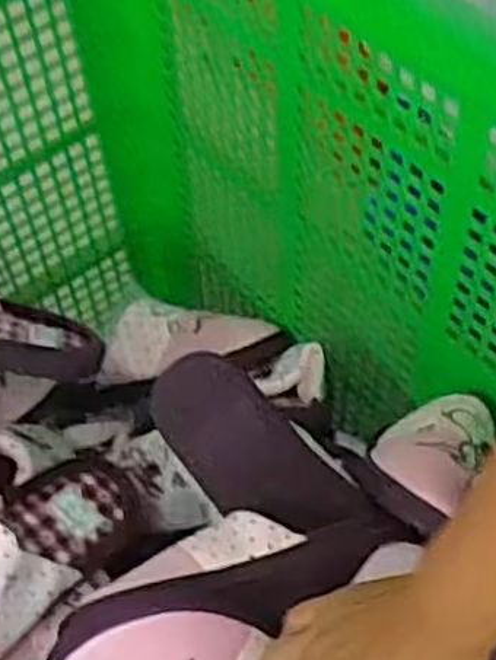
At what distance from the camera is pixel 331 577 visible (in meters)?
0.594

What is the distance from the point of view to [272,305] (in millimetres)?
881

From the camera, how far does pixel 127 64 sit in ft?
2.715

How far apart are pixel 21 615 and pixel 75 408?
0.370 metres

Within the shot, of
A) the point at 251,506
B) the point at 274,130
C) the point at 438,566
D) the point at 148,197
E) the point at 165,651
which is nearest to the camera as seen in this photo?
the point at 438,566

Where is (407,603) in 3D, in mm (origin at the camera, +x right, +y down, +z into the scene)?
(73, 125, 430)

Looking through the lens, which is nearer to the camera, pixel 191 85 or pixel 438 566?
pixel 438 566

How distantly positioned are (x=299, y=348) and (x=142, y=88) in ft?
0.842

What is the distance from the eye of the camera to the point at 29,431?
76.8cm

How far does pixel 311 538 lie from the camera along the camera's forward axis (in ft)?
2.026

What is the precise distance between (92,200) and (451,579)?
59.2cm

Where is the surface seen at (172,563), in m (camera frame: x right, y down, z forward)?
(-0.048, 0.147, 0.597)

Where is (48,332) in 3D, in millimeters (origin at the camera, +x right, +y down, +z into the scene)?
(-151, 3, 737)

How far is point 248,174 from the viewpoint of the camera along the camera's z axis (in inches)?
31.47

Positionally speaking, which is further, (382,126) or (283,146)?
(283,146)

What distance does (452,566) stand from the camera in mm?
405

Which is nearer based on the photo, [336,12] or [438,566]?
[438,566]

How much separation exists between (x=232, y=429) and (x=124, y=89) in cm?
33.4

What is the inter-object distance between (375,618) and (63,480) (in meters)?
0.286

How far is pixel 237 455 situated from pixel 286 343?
0.756ft

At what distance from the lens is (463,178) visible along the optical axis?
596 mm

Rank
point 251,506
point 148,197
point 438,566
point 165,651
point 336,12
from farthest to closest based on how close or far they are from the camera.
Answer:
point 148,197
point 251,506
point 336,12
point 165,651
point 438,566

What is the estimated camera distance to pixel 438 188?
2.047 feet
